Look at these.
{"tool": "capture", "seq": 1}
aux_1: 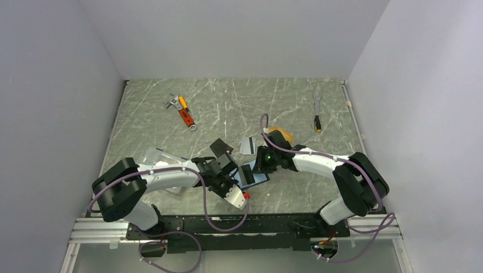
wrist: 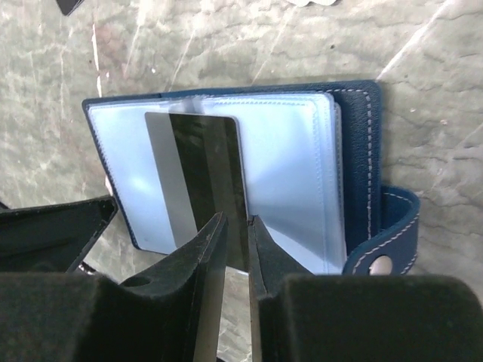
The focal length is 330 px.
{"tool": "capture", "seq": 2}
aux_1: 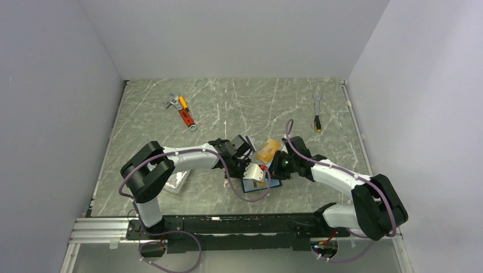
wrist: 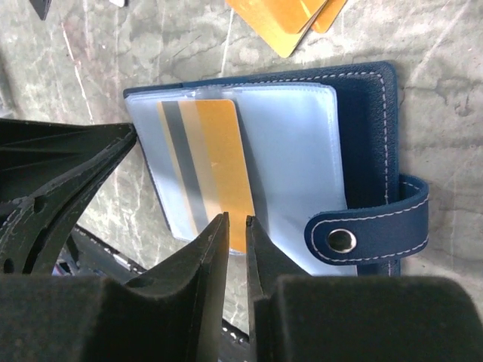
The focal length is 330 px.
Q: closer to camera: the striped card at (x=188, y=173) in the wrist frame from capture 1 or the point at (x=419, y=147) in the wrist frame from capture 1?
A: The point at (x=419, y=147) in the wrist frame from capture 1
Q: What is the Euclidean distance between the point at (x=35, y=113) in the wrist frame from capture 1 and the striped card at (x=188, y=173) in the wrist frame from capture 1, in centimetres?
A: 15.7 cm
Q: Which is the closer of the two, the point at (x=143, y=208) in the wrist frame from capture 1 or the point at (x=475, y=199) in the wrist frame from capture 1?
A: The point at (x=475, y=199) in the wrist frame from capture 1
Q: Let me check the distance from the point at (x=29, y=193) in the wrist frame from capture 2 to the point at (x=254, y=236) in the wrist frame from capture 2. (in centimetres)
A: 12.3 cm
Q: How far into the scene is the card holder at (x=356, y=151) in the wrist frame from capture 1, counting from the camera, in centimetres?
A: 11.9 cm
